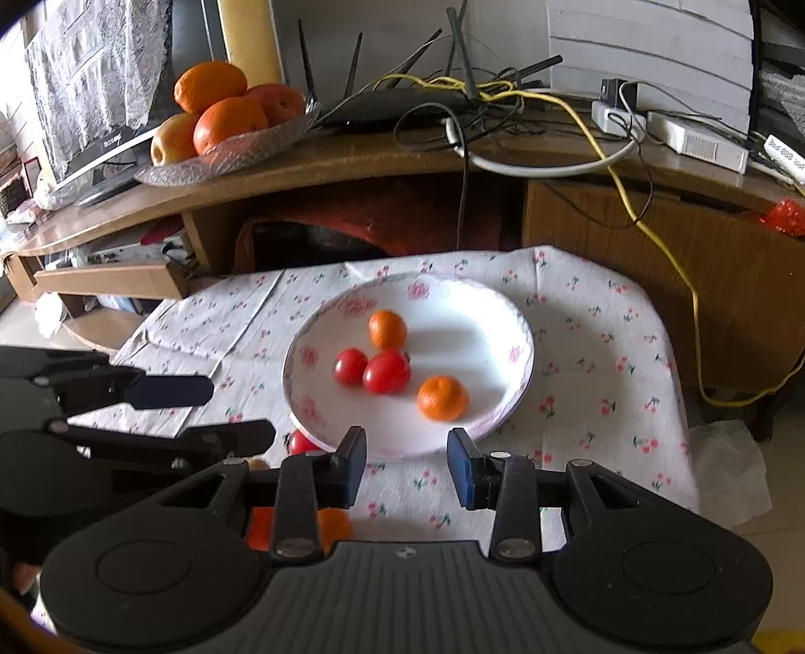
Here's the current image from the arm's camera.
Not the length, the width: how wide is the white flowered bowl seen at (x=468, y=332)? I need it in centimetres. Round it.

18 cm

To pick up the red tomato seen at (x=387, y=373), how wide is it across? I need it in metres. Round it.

0.03 m

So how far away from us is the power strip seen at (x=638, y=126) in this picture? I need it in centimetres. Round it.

31 cm

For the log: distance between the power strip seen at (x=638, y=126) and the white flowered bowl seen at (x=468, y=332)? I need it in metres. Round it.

0.32 m

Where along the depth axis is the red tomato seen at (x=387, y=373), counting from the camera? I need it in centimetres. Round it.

26 cm

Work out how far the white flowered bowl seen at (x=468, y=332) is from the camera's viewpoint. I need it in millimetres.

303 mm

